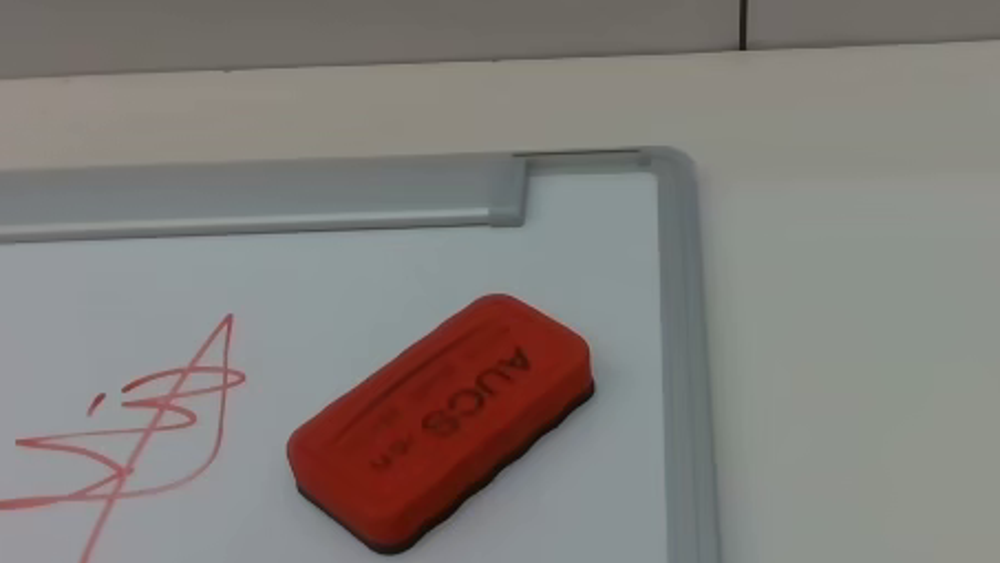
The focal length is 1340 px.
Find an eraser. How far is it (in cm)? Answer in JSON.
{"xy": [442, 420], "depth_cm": 44.4}
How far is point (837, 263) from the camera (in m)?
0.53
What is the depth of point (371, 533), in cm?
42.5
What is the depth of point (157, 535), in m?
0.45
